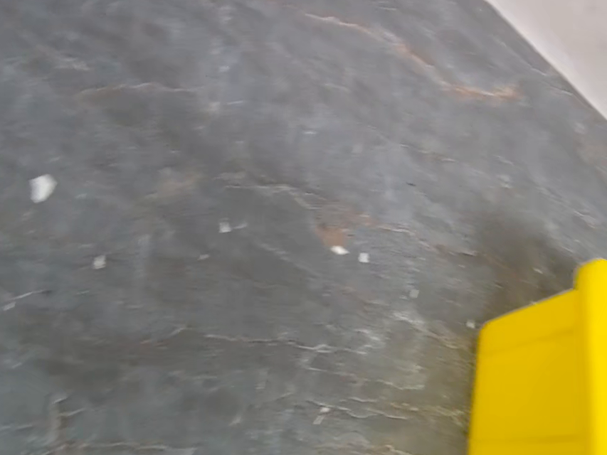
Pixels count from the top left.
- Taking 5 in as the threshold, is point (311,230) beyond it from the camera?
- yes
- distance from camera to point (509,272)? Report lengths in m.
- 0.289 m
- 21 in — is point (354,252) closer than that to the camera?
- yes
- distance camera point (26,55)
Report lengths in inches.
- 8.3 in
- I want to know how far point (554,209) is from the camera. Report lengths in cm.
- 33.7 cm
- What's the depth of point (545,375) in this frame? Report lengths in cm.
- 20.1 cm
